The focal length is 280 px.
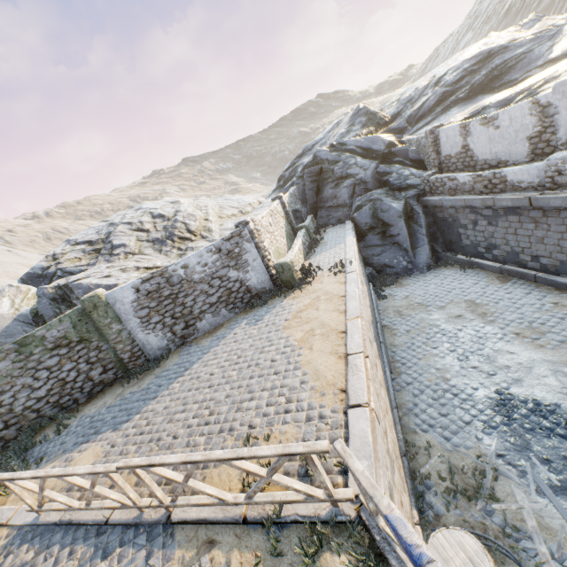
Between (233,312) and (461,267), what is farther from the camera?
(461,267)

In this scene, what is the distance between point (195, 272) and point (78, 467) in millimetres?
6801

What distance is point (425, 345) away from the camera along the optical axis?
10.4 m

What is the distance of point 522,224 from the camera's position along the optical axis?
10922 mm

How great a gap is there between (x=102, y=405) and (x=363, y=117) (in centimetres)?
2581

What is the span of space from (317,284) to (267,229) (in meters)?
3.90

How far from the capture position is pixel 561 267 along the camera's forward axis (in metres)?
10.0

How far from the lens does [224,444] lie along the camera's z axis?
18.5ft

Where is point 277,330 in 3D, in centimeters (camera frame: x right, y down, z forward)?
(-18, 147, 894)

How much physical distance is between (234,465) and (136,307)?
26.1 feet

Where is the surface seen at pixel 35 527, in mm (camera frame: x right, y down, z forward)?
(-4992, 4920, 5715)

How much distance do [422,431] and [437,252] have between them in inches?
416

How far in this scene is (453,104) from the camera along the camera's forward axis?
2056 cm

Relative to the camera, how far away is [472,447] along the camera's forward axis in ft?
22.4

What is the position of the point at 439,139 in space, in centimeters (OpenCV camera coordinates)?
(786, -724, 1425)

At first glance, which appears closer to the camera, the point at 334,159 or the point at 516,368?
the point at 516,368

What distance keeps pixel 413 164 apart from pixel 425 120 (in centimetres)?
723

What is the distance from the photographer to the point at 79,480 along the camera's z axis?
5.00m

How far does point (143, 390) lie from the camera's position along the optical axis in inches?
355

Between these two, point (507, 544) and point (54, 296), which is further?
point (54, 296)

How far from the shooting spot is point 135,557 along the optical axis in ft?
14.2

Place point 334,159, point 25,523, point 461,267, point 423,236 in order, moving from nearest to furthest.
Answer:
1. point 25,523
2. point 461,267
3. point 423,236
4. point 334,159

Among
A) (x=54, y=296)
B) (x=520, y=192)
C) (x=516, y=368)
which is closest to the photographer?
(x=516, y=368)
